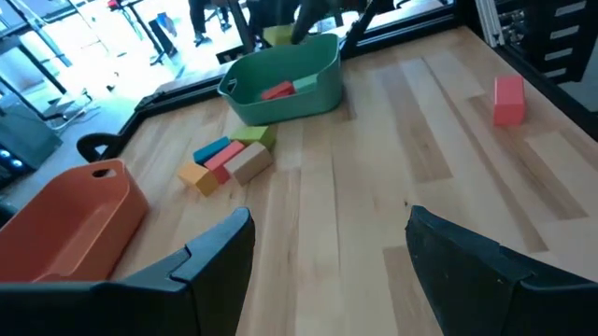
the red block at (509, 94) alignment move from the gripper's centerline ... Right 24 cm, then up 2 cm
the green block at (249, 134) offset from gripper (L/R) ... Left 9 cm
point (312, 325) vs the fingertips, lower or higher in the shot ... Lower
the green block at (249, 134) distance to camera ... 47 cm
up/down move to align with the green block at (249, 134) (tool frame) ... Down 5 cm
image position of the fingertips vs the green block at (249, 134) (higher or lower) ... Lower
